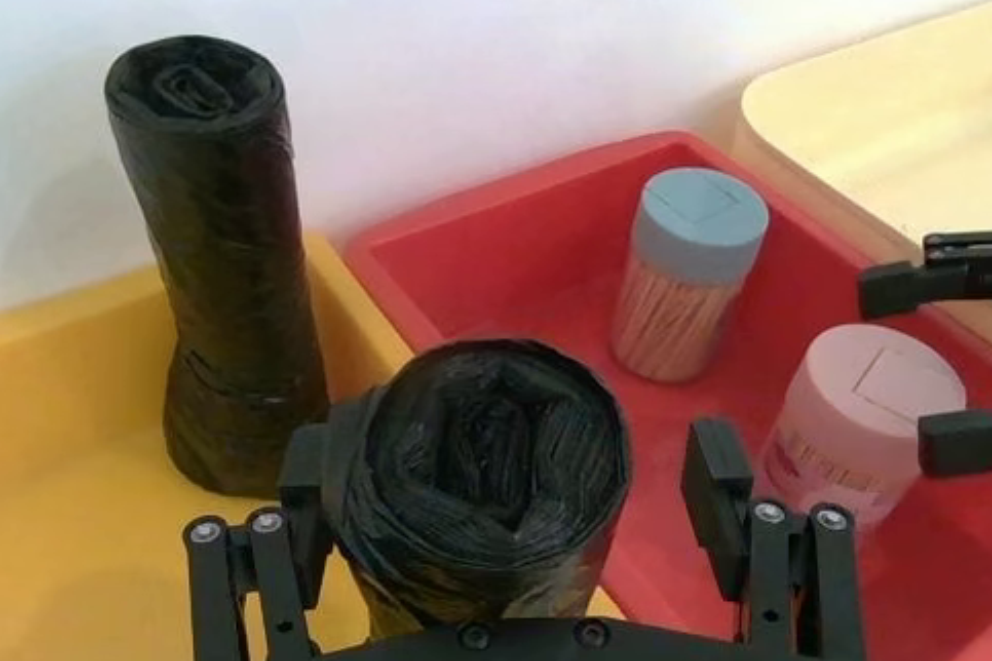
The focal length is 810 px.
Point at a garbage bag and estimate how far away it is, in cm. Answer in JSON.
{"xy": [198, 103], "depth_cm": 20.4}
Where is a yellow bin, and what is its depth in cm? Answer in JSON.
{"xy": [11, 506], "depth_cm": 28.6}
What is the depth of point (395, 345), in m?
0.276
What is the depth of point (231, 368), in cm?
25.4
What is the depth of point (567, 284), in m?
0.398
